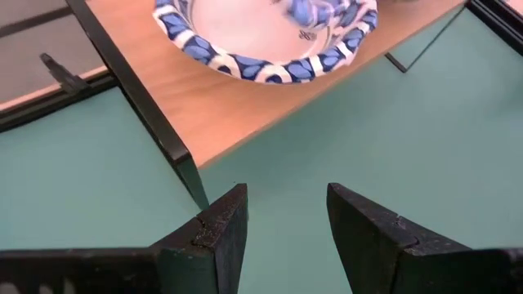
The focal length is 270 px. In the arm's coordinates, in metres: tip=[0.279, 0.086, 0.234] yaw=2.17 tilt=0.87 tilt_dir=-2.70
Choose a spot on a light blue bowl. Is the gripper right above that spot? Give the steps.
Light blue bowl: pixel (341, 20)
Spot straight below the gripper: (235, 261)
Error right in the image ≈ 0.066 m
Error up in the image ≈ 0.176 m
Image right, in the arm's axes = (cos(yaw), sin(yaw)) = (cos(2.17), sin(2.17)) = (-0.564, 0.826)
Image up, in the arm's axes = (-sin(yaw), cos(yaw)) = (-0.826, -0.564)
Move = error right × image right + error up × image up = 0.066 × (-0.564, 0.826) + 0.176 × (-0.826, -0.564) = (-0.183, -0.045) m
New position = tip + move = (0.279, 0.086) + (-0.183, -0.045) = (0.096, 0.041) m
Distance to move = √((-0.183)² + (-0.045)²) = 0.188 m
Lined up (within 0.02 m)? 0.188 ≥ 0.02, so no
